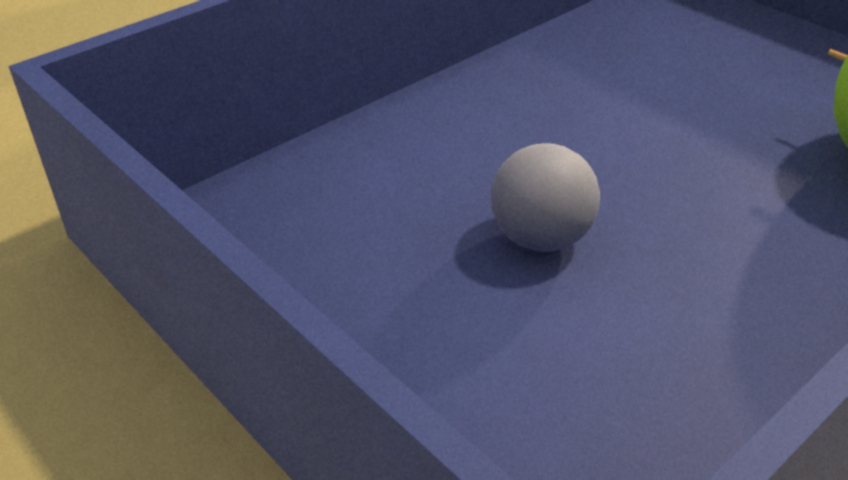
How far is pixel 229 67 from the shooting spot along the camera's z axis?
351 millimetres

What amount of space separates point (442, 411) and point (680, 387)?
0.251ft

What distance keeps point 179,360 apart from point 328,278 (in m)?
0.060

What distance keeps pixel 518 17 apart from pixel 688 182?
0.470ft

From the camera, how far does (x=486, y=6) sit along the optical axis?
0.437m

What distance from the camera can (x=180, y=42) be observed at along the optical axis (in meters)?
0.330

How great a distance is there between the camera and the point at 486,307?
31.1 cm

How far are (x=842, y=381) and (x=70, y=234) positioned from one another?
0.273 metres

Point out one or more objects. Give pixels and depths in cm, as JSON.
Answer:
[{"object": "ball", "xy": [545, 197], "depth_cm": 30.7}]

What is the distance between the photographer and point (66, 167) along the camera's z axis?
0.983ft

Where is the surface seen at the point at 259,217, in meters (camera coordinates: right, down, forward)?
(-0.065, -0.009, 0.350)

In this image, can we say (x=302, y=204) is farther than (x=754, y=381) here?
Yes

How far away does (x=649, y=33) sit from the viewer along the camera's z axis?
1.529 feet

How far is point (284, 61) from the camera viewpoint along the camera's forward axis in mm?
368

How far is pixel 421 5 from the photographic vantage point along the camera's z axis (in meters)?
0.406

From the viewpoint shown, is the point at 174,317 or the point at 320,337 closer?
the point at 320,337

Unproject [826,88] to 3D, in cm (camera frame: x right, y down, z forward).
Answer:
(19.2, -7.2, 42.2)

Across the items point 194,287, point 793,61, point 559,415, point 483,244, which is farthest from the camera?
point 793,61
